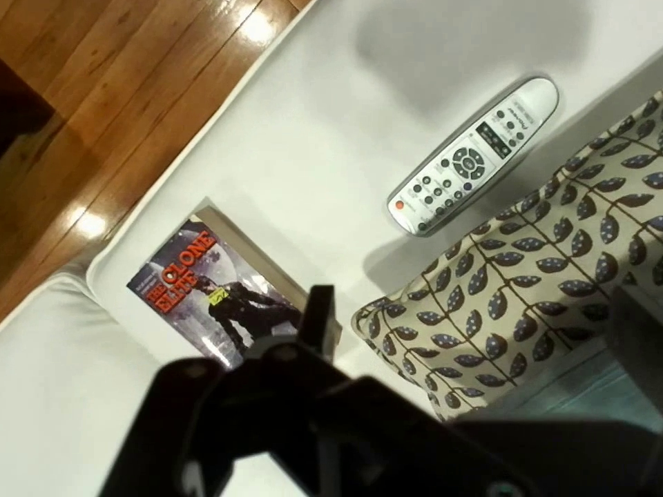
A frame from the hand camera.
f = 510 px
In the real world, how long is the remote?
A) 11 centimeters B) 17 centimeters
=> B)
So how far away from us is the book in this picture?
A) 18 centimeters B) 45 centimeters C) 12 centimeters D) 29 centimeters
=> B)
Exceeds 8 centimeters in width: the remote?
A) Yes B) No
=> B)
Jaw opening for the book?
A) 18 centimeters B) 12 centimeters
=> B)
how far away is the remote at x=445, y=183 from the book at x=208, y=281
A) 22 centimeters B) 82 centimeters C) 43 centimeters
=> A)
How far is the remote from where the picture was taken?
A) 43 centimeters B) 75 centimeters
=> A)
